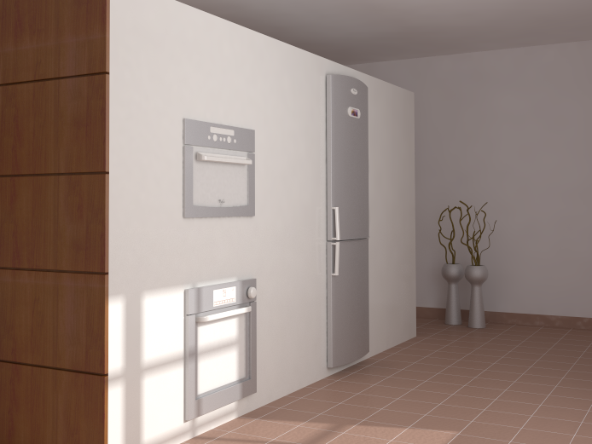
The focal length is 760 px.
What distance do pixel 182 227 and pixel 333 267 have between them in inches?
60.6

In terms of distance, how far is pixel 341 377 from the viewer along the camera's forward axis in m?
4.75

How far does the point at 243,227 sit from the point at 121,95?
1.10m

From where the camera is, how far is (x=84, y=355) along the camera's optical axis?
3.05m

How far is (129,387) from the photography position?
3.13m

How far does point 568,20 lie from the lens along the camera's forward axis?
5811 mm

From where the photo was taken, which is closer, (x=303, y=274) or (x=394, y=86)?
(x=303, y=274)

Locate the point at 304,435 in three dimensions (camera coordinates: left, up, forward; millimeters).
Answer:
(-37, -989, 3575)

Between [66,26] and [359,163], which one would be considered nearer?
[66,26]

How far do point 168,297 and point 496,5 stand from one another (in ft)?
11.2

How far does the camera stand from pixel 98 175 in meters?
3.00

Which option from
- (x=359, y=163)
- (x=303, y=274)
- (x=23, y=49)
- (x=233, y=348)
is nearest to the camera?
(x=23, y=49)

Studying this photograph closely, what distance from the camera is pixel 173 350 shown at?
339cm

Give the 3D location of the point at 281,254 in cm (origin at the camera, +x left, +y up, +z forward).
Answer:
(8, -18, 426)

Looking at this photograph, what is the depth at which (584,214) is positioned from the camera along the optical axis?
6602 mm

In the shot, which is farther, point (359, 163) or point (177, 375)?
point (359, 163)

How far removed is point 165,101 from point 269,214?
105 centimetres

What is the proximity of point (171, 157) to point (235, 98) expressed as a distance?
0.62 m

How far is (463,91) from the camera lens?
278 inches

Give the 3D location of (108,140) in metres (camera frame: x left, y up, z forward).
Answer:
(0.75, 0.33, 3.00)

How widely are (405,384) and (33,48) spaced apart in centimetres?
283

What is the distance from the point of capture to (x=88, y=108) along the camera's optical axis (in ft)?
9.92

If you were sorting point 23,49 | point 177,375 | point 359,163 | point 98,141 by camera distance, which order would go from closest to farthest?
point 98,141, point 23,49, point 177,375, point 359,163
